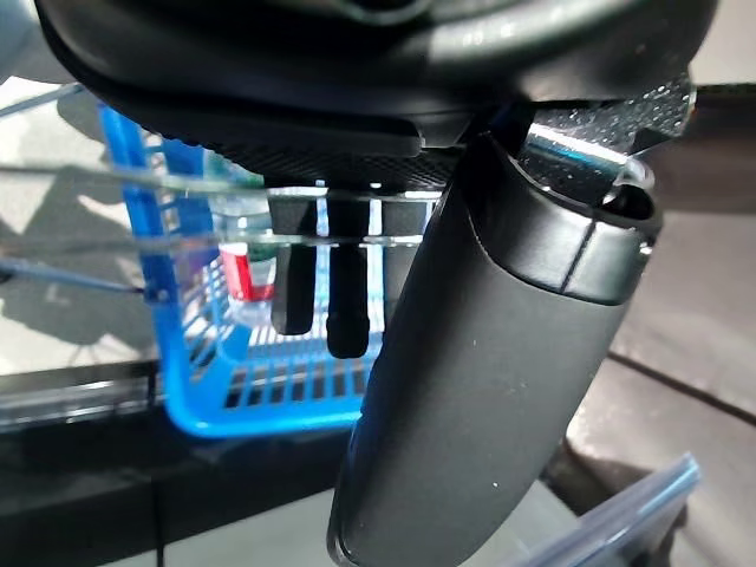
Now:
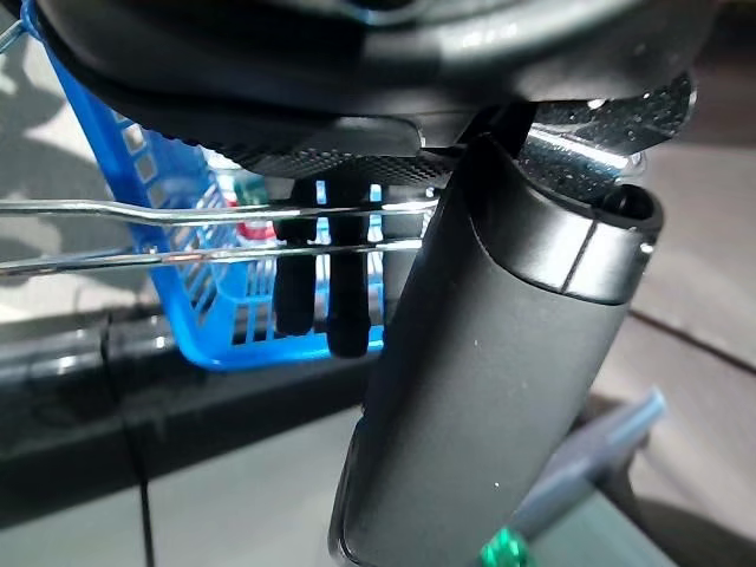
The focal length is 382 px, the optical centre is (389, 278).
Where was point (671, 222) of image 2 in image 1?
[682, 285]
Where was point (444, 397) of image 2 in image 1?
moved
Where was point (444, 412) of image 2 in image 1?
moved
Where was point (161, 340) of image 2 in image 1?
hidden
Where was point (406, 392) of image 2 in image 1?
on the gripper
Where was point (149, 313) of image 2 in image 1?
hidden
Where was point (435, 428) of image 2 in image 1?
moved
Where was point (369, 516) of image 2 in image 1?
on the gripper
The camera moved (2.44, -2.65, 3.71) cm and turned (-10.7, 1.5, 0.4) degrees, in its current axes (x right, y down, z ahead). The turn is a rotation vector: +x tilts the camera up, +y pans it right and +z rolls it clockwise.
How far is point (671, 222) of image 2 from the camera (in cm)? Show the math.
Match in image 1: (682, 285)
Lens distortion: small
With the camera's turn undone = (682, 285) rotated by (10.7, -1.5, -0.4) degrees = (670, 212)
Parallax in y = 212 - 222 = -10 px
Pixels from centre = 212 - 278 = -66 px
Depth = (focal length * move down - pixels from centre * move ahead) / parallax = (382 * (-2.65) - (-66) * 3.71) / (-10) = (-1012.3 - (-244.86)) / (-10) = -767.44 / (-10) = 76.7 cm
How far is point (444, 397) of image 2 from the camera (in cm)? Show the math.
Match in image 1: it moved, so can't triangulate
Estimated depth ≈ 8.0 cm
